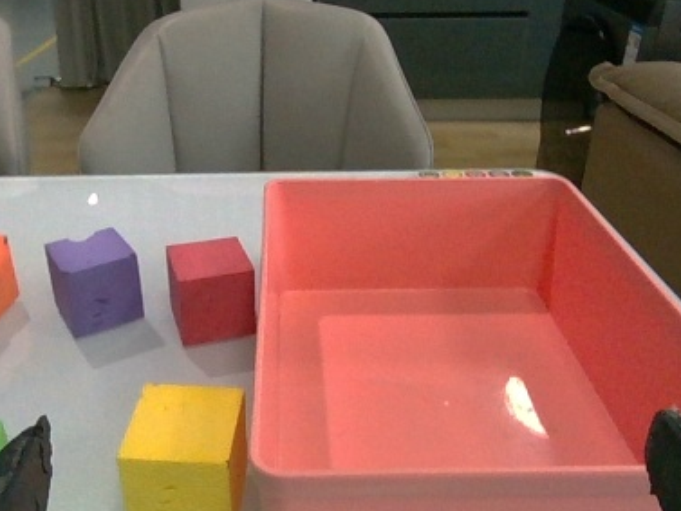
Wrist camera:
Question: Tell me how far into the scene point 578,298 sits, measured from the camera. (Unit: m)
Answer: 0.562 meters, roughly.

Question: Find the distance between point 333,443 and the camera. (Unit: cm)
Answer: About 46.7 centimeters.

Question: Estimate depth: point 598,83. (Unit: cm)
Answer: Roughly 173.7 centimeters.

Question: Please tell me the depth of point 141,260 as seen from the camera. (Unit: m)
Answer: I'd say 0.674 meters.

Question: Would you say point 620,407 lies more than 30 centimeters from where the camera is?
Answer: Yes

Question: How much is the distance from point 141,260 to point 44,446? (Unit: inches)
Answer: Estimated: 23.6 inches.

